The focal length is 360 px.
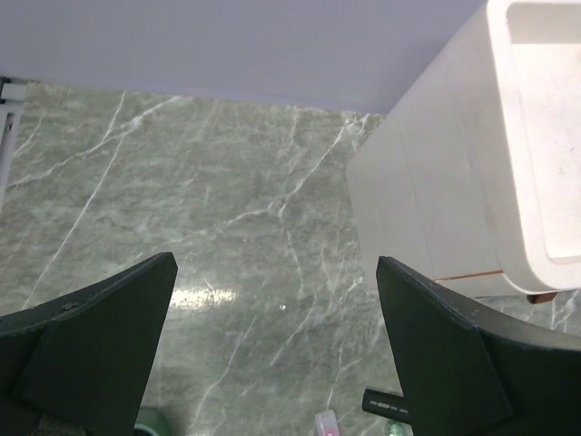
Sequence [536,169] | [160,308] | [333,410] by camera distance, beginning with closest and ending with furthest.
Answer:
[160,308], [536,169], [333,410]

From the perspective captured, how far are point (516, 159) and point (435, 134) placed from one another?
0.251 feet

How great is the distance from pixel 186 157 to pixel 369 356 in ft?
1.101

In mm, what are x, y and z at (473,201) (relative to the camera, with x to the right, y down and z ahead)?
(130, -13, 249)

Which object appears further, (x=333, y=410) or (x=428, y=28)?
(x=333, y=410)

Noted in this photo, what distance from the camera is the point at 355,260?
457mm

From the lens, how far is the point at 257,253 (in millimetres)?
437

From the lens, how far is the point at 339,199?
473 mm

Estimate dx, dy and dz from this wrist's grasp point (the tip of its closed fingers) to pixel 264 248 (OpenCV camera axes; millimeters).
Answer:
(-24, 17, 291)

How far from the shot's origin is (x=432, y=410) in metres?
0.092

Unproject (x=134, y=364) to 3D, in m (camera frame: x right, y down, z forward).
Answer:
(-0.049, 0.046, 0.112)

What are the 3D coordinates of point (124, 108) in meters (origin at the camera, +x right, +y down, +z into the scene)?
(-0.211, -0.143, 0.452)

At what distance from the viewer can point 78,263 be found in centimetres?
39.9

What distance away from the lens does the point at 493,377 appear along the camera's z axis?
6.5cm

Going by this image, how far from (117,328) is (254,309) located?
0.329 metres

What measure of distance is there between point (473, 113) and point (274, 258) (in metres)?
0.273

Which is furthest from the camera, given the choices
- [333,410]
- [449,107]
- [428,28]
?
[333,410]

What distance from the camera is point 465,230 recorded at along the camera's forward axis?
0.260 m

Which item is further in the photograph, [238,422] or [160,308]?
[238,422]

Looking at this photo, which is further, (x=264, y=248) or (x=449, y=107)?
(x=264, y=248)

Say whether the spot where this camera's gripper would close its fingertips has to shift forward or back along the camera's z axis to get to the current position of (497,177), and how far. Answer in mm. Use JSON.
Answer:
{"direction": "forward", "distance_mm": 78}

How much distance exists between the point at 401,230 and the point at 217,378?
25.8cm

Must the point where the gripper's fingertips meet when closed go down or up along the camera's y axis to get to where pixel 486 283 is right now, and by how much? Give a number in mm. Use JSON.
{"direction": "down", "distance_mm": 27}

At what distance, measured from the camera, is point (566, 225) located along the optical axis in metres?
0.234

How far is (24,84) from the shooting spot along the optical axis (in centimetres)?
44.7

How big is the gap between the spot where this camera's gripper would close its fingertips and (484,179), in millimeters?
169

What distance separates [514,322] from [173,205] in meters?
0.403
